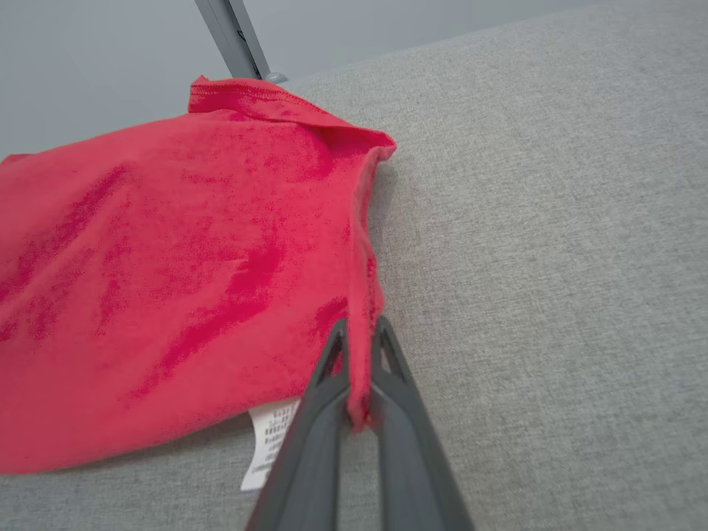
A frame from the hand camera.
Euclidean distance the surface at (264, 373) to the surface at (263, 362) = 0.4 centimetres
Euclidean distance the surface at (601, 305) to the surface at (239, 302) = 14.0 centimetres
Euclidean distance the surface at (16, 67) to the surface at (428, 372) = 80.8 centimetres
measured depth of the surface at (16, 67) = 58.2 centimetres
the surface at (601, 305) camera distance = 13.5 centimetres
